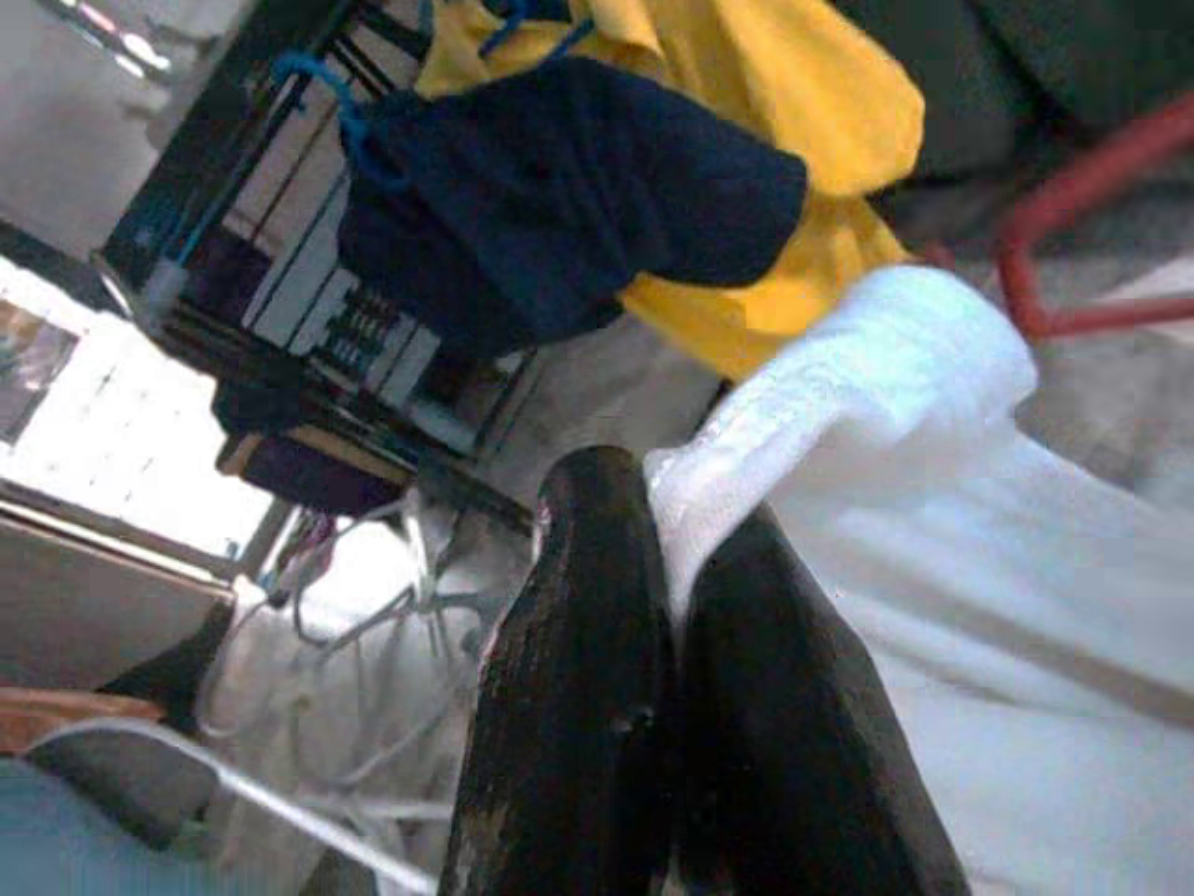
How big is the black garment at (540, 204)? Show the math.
Physical size ≈ 40.4 cm
Endpoints: (339, 248), (779, 152)
Size in the image = √((779 − 339)² + (248 − 152)²) = 450 px
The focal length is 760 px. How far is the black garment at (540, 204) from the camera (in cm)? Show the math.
Depth = focal length × physical size ÷ size in the image = 760 × 40.4 ÷ 450 = 68.2 cm
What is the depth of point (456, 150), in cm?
60.7
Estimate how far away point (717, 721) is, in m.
0.061
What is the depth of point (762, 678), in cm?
6.0
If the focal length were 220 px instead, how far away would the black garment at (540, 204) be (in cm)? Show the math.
Depth = focal length × physical size ÷ size in the image = 220 × 40.4 ÷ 450 = 19.8 cm
